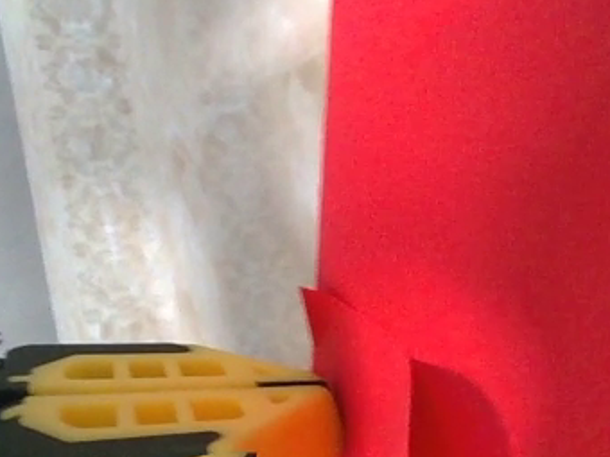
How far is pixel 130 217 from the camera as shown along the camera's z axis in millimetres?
304

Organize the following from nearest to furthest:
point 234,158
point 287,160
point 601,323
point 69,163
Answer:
point 601,323 < point 287,160 < point 234,158 < point 69,163

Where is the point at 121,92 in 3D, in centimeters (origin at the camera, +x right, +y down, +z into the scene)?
(-6.9, -5.2, 27.9)

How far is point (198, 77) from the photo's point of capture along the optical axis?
20.5 centimetres

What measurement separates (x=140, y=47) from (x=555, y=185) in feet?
0.61

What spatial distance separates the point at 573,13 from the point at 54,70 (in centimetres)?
35.1

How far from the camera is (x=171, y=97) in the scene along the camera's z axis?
22.9cm

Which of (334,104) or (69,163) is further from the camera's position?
(69,163)

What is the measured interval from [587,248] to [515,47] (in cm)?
3.0

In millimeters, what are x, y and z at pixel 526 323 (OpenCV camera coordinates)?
(33, 14, 101)

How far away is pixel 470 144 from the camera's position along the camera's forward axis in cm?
10.7

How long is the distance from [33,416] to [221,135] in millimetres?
89

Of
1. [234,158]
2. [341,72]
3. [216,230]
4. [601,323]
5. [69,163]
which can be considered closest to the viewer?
[601,323]

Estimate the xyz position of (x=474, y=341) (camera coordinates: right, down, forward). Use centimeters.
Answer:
(2.7, 1.8, 11.2)

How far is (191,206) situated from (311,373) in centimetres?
8.7

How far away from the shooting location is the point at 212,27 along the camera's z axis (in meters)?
0.19

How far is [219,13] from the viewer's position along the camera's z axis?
0.599 feet

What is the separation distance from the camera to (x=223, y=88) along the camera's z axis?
19.0 centimetres

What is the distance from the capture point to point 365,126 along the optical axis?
0.431 ft

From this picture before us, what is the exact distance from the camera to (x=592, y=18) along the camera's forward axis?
0.09 m

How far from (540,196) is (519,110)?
0.01 meters

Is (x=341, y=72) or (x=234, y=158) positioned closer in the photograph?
(x=341, y=72)

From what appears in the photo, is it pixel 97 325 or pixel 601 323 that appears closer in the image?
pixel 601 323
